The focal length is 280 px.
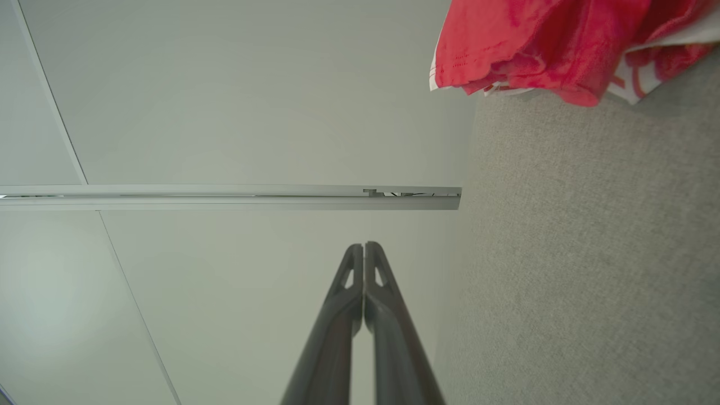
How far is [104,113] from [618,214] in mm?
959

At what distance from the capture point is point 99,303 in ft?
2.860

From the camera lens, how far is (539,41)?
116 millimetres

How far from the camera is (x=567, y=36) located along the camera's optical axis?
11.6 cm

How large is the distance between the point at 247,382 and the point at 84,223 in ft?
2.442

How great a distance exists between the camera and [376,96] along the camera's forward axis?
640 mm

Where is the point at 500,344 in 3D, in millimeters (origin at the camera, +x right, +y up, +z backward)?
(131, -111, -256)

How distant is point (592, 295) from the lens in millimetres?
156

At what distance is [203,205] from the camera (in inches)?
29.62

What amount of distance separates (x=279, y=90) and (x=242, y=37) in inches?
5.02

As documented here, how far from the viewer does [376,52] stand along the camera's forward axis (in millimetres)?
603

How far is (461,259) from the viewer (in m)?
0.386

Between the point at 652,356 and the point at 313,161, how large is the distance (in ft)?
2.212

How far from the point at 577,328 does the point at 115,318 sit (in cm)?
122.4

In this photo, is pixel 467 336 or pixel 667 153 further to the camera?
pixel 467 336

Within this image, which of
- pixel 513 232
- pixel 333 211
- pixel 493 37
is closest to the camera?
pixel 493 37

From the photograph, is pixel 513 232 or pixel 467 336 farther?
pixel 467 336

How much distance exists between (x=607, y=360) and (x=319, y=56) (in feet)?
2.234

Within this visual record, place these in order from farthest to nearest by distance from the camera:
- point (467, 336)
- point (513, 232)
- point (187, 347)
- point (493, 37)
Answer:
point (187, 347)
point (467, 336)
point (513, 232)
point (493, 37)

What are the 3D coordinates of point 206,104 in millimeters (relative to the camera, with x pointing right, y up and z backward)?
(-363, 286, -650)

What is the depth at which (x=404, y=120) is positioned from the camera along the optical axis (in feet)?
2.165

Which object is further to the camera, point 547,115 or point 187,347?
point 187,347

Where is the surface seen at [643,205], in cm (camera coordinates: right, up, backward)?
(13.8, 1.0, -12.9)
